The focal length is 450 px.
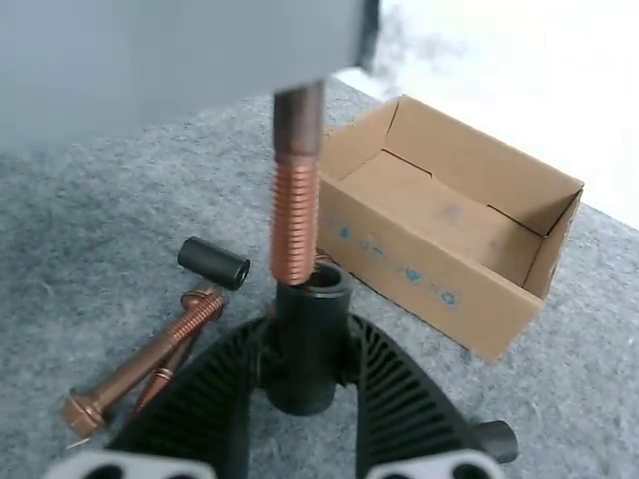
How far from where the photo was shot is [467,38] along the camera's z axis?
0.40 meters

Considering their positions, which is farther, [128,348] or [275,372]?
[128,348]

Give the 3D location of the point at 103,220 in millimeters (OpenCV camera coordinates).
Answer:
(-127, -11, 252)

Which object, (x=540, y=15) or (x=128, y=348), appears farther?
(x=540, y=15)

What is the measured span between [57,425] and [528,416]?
0.21 m

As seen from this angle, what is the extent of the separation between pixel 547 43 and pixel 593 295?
0.678ft

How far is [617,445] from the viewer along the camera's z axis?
0.743ft

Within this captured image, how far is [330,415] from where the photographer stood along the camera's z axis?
0.664 feet

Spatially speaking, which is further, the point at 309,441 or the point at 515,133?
the point at 515,133

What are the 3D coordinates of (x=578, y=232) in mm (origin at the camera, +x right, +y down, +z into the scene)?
(200, -6, 367)

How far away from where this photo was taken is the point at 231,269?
230mm

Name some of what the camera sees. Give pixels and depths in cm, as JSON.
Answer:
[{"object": "black sleeve", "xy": [312, 300], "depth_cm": 10.7}]

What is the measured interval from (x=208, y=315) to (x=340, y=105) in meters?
0.28

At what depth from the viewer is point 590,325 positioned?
287mm

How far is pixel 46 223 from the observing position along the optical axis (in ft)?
0.79

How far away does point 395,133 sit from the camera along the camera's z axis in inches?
14.48

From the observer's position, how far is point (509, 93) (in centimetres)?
39.9

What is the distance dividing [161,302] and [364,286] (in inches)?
4.40
